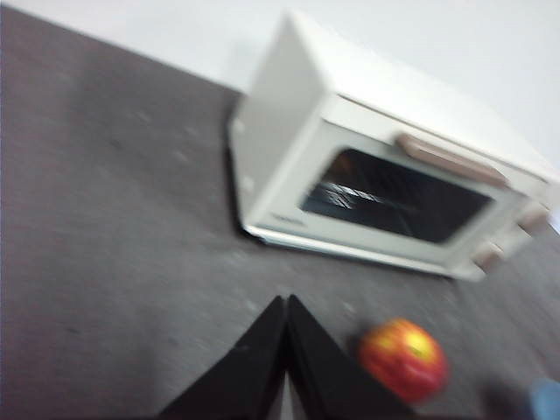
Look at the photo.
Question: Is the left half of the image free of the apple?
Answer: Yes

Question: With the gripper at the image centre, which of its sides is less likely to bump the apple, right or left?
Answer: Left

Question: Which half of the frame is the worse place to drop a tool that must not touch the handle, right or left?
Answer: Right

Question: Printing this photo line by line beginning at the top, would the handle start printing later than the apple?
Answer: No

